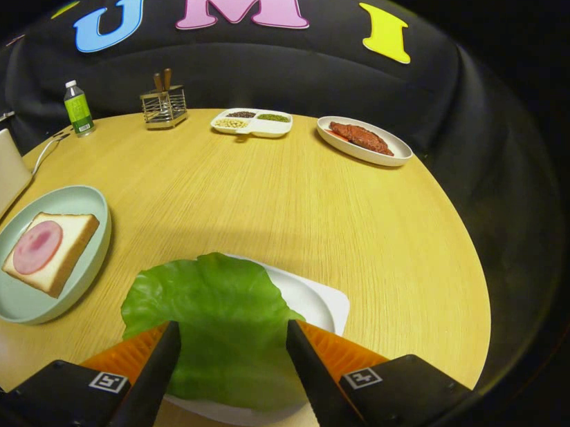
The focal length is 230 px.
Operator: Could you estimate how far the floppy green lettuce leaf at (214,317) is from the camera?
(1) 243 millimeters
(2) 66 millimeters
(3) 34 millimeters
(4) 126 millimeters
Robot: 4
Operator: Out of the point at (188,204) and the point at (224,340), which one is the farther away?
(1) the point at (224,340)
(2) the point at (188,204)
Robot: 2
Operator: I need the actual distance from the floppy green lettuce leaf at (214,317) to the point at (224,340), not the on-screen one.
(1) 9 millimeters
(2) 19 millimeters
Robot: 2
Operator: If you measured from the camera, would the point at (227,94) or the point at (59,334) be closer?
(1) the point at (59,334)
(2) the point at (227,94)
Robot: 1
